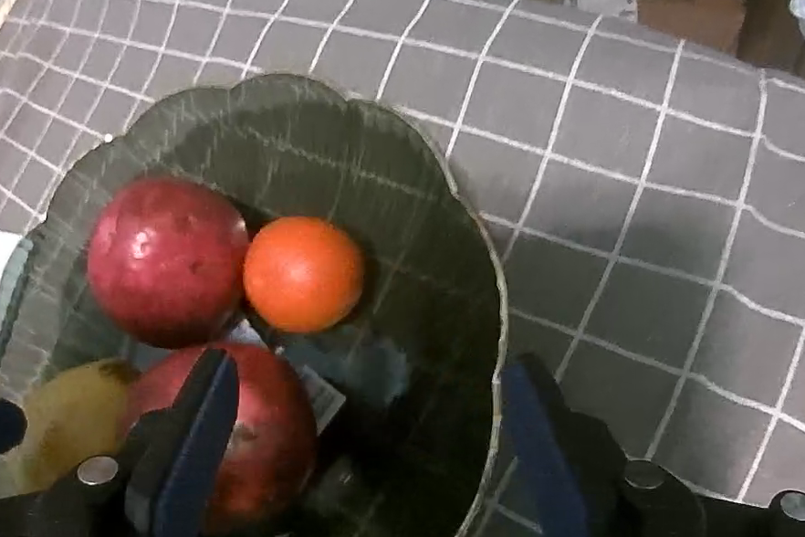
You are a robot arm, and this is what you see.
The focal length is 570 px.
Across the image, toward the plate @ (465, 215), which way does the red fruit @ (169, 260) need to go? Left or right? Right
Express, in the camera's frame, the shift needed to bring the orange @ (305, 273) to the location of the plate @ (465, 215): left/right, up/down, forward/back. 0.05 m right, 0.02 m up and 0.03 m back
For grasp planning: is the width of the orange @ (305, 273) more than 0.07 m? Nope
